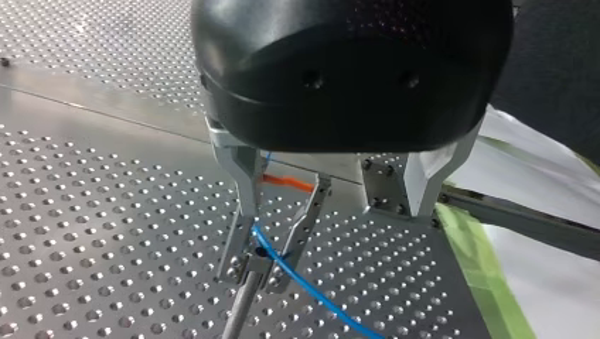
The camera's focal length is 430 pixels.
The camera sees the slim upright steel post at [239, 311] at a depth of 20.2 cm.
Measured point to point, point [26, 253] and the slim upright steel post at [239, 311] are 18.4 cm apart.
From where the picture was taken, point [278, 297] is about 32.7 cm away.
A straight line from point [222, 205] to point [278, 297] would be 11.1 cm long.
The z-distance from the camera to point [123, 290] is 29.2 cm.
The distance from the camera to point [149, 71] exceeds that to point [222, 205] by 16.8 cm.
